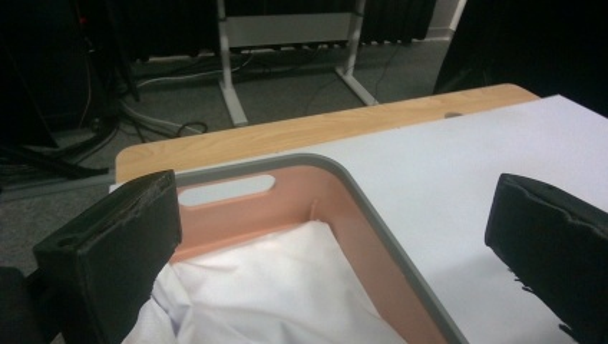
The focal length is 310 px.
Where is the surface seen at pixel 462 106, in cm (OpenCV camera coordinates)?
(30.3, -12.6, 59.2)

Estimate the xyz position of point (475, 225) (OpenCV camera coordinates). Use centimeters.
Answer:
(19.1, 5.9, 34.6)

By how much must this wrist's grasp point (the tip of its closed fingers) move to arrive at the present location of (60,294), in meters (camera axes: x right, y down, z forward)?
(-0.053, 0.014, -0.059)

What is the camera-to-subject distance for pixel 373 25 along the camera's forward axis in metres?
2.30

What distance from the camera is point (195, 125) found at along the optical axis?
1503mm

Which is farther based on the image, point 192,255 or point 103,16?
point 103,16

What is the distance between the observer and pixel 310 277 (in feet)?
0.89

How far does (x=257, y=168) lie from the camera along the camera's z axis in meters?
0.27

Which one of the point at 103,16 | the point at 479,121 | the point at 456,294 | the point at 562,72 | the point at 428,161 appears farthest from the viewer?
the point at 103,16

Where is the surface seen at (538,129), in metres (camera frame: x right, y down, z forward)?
(0.389, -0.071, 0.513)

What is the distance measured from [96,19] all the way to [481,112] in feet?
4.81

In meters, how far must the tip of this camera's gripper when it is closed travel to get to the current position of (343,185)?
0.16

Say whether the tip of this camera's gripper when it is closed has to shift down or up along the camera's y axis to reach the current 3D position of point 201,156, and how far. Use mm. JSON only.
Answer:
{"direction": "up", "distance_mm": 29}

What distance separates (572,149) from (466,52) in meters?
1.17

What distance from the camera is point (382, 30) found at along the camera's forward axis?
7.752ft

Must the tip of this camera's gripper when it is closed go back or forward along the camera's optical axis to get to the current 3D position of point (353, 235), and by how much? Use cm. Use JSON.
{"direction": "forward", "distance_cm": 15.0}

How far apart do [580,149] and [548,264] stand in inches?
21.90

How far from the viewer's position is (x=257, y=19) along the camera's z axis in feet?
5.14

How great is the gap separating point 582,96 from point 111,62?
1.88 meters

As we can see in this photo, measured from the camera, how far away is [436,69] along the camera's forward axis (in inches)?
86.66

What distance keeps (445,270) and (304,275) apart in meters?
0.14

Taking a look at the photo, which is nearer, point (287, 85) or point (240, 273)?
point (240, 273)

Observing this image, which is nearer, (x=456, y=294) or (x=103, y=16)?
(x=456, y=294)

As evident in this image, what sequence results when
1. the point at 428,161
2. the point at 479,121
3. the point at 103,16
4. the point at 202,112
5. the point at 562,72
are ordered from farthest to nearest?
the point at 202,112, the point at 103,16, the point at 562,72, the point at 479,121, the point at 428,161

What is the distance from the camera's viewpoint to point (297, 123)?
1.666 ft

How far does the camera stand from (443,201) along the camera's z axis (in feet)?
1.22

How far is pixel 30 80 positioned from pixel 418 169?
56.37 inches
